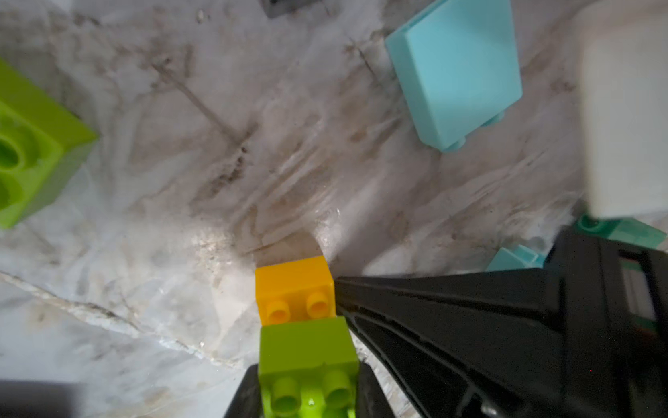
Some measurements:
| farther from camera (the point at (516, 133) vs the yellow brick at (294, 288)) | The point at (516, 133) |
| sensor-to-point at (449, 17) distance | 0.085m |
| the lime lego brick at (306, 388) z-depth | 0.080m |
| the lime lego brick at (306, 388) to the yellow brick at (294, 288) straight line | 0.034m |
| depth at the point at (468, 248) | 0.145m |
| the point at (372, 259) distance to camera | 0.132m |
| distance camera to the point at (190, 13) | 0.079m |
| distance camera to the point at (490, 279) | 0.098m |
